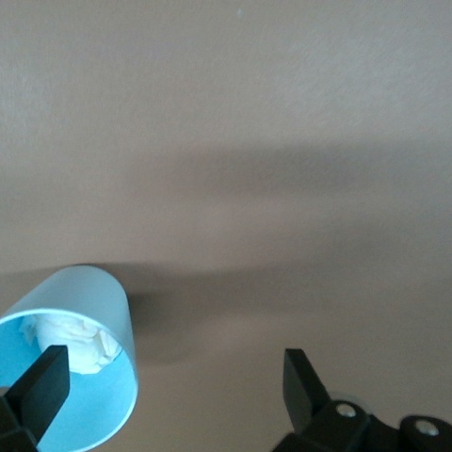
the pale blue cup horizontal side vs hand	Left
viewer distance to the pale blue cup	18.6 centimeters
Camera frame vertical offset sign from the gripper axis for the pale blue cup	Up
